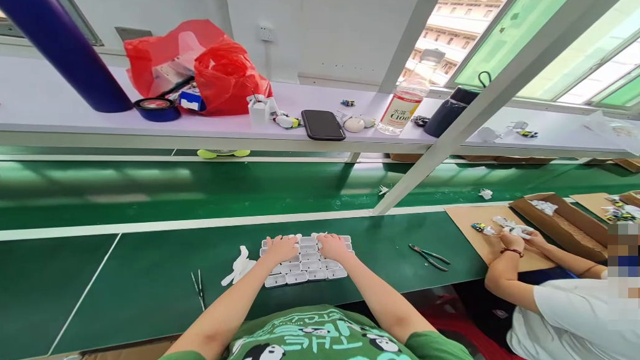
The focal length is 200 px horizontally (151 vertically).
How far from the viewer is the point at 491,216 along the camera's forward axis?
2.962 feet

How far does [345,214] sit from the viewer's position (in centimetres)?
79.6

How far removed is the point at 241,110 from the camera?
16.67 inches

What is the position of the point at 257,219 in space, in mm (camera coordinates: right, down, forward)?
(-201, 171, 621)

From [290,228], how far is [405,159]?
0.871 metres

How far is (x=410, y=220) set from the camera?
0.813 meters

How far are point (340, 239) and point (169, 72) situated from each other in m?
0.670

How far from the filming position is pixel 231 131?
0.408 meters

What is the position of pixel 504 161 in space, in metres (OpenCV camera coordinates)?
(1.322, -0.173, 1.377)

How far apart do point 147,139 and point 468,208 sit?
5.078 feet

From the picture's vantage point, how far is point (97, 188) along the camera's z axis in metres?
1.114

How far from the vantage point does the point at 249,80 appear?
412 millimetres

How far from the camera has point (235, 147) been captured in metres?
0.957

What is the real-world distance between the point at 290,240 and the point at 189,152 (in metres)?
0.762

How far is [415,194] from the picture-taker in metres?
0.986

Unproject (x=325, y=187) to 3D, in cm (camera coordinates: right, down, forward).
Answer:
(2.8, 4.8, 92.5)
